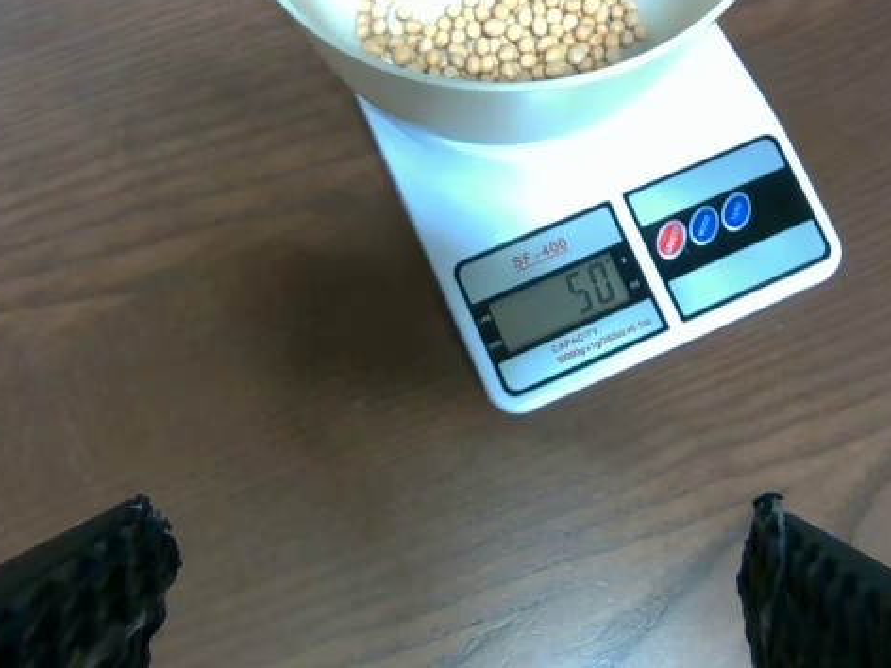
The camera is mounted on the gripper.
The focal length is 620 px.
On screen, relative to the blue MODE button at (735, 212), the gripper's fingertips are lower.
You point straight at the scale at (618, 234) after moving 0.061 m to the right and 0.001 m up.
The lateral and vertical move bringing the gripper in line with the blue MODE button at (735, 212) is 0.108 m to the right and 0.008 m up.
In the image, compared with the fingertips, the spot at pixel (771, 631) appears lower.
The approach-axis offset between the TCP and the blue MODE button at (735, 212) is 0.165 m.
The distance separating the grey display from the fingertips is 0.155 m.
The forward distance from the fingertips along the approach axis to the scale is 0.159 m.
